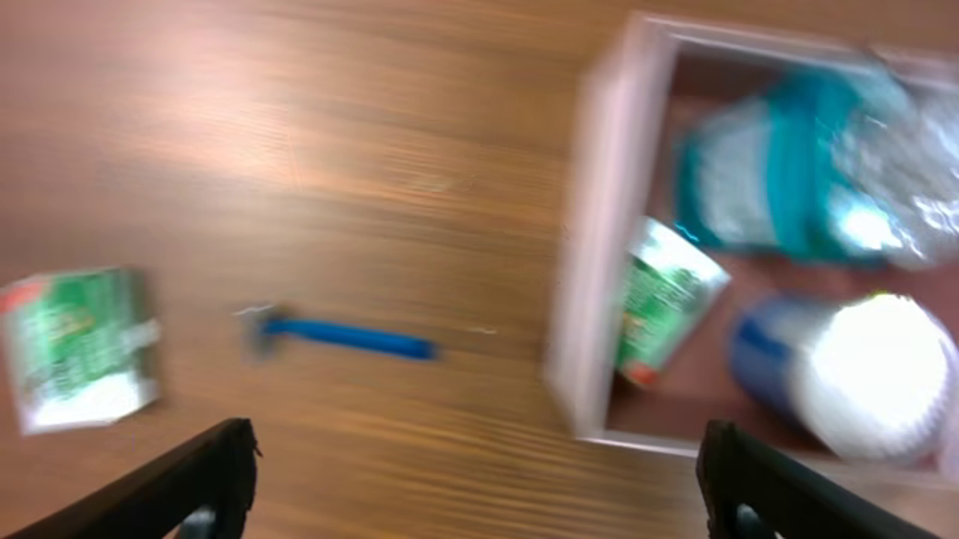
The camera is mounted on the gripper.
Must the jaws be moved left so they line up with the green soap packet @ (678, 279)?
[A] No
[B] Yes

A

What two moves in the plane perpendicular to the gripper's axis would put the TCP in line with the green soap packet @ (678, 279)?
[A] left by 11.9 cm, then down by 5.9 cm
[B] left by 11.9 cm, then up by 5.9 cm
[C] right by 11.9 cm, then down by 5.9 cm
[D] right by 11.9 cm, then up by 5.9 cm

C

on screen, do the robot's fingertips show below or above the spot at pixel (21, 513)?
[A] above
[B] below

A

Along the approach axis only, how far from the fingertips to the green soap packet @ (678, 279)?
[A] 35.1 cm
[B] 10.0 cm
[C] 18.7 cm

C

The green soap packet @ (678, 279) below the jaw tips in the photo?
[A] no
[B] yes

A

